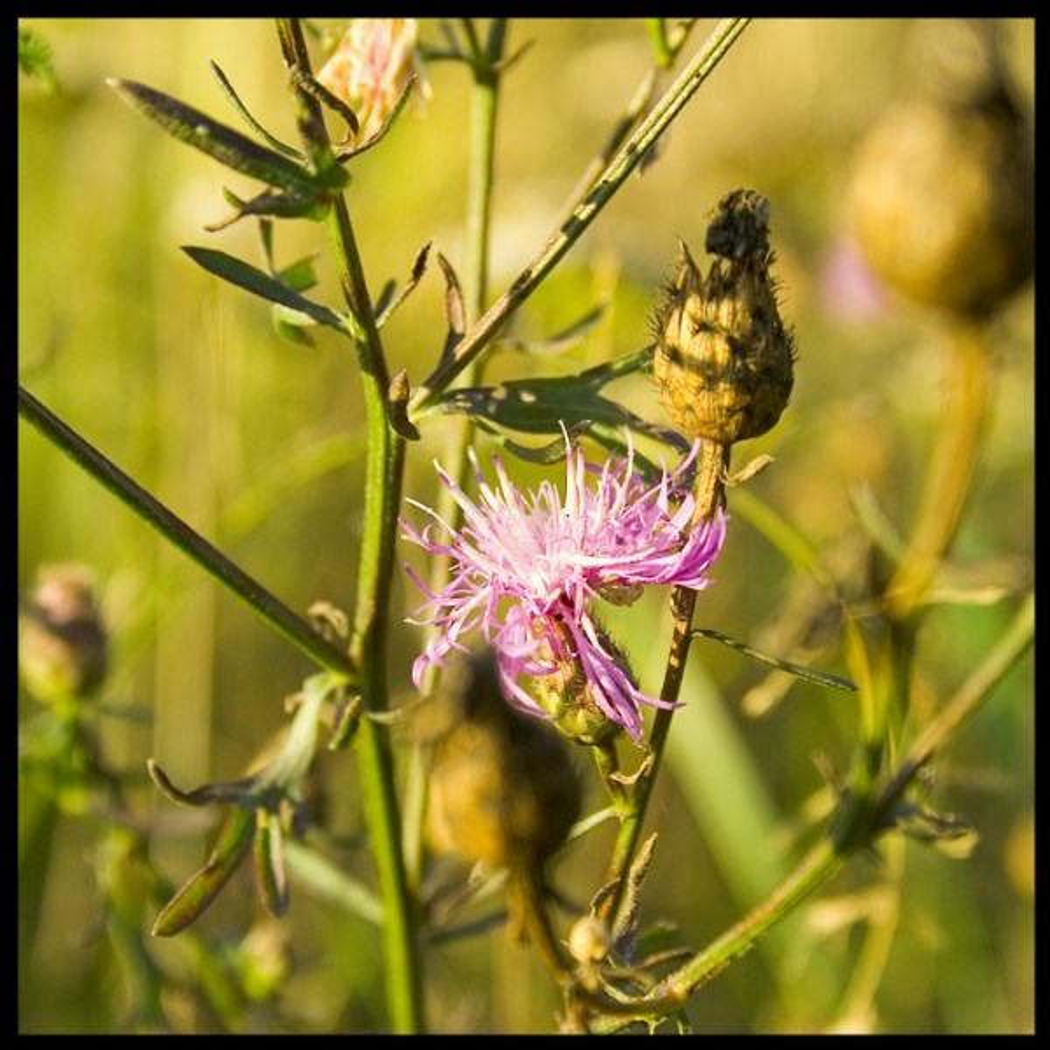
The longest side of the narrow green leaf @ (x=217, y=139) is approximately 1.9 centimetres.
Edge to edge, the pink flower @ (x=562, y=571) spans 2.5 centimetres.
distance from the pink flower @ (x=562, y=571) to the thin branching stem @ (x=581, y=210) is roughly 2.9 centimetres
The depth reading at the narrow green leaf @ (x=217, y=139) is 17.8 centimetres.
